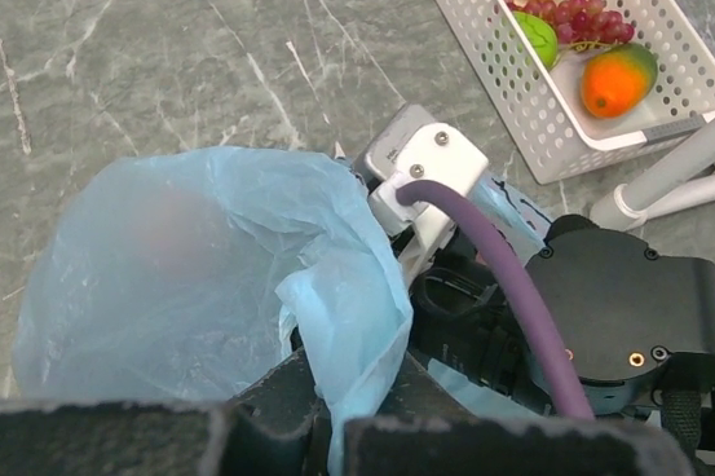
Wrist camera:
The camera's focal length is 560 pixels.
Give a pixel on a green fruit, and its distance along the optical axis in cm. column 538, row 40, 50.4 centimeters
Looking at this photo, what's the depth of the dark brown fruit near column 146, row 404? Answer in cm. not in the image
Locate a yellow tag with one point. not in this picture
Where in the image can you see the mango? column 616, row 79
